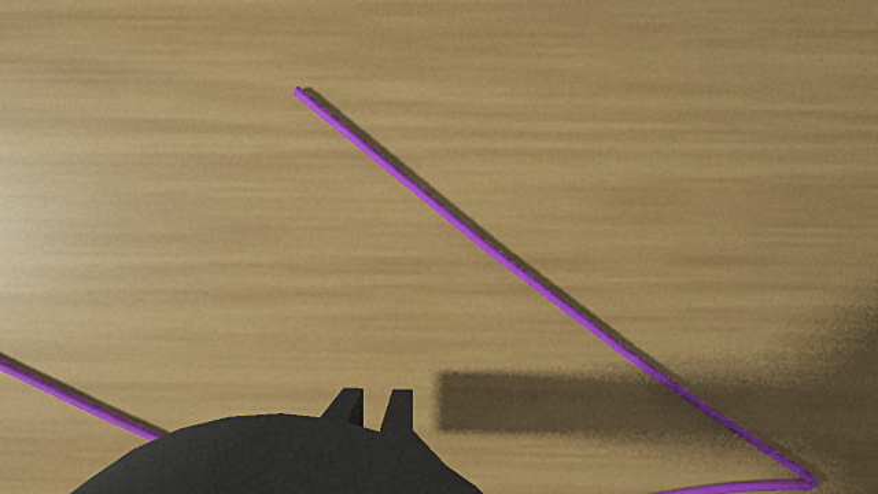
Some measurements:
Do we move right or left to line up with the surface at (157, 78)? -> Left
Does the hand's line of travel pass the surface at (346, 262) at a distance of 2 cm or less? -> Nope
In this picture, the surface at (823, 254) is left of the gripper or right? -> Right
How far ahead of the fingertips, in the direction they point, is the surface at (823, 254)? I need it in centimetres. -> 1.8 cm
Along the line the hand is pointing, how far ahead of the fingertips does the surface at (157, 78) lie? I need it in centimetres. -> 1.8 cm
